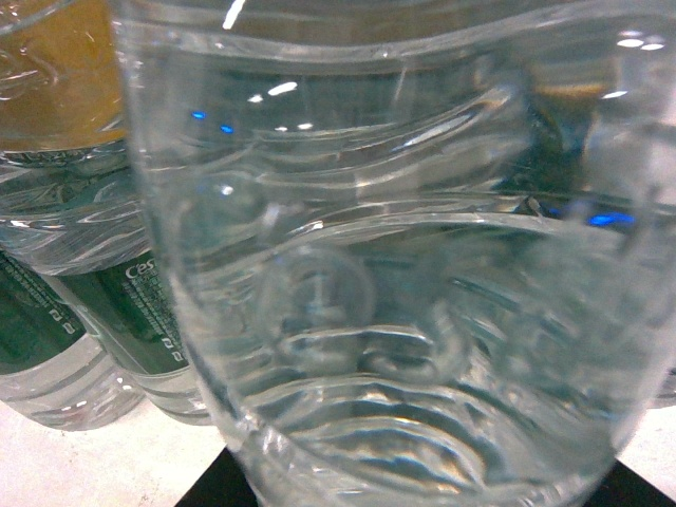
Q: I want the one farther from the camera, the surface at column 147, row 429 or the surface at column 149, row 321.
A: the surface at column 147, row 429
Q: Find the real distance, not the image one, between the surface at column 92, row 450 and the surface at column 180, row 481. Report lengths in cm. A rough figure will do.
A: roughly 5 cm
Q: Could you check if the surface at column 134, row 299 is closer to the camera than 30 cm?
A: yes
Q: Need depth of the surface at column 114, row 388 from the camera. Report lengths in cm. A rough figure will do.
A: roughly 20 cm
